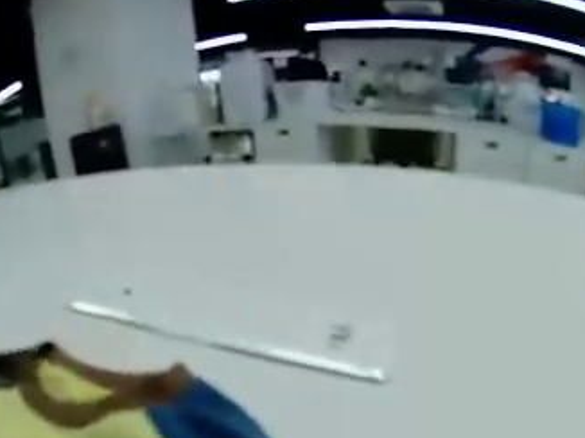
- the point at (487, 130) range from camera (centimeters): 196.9
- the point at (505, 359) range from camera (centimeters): 21.7
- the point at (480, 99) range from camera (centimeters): 488.1
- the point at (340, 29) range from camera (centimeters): 574.8
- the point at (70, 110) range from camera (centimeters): 255.4
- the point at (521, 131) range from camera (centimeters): 208.9
